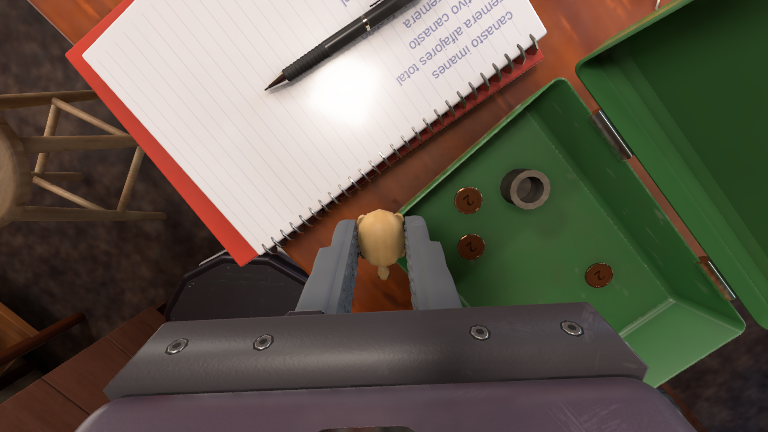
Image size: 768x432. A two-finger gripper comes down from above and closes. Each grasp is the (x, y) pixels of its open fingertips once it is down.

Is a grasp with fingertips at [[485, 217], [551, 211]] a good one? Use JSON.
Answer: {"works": false, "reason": "slips"}

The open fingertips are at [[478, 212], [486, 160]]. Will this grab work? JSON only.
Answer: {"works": false, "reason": "misses"}

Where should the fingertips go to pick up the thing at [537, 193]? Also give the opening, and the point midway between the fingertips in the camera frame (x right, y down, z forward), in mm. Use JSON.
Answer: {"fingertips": [[510, 217], [529, 156]], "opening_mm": 53, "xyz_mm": [116, -24, 251]}

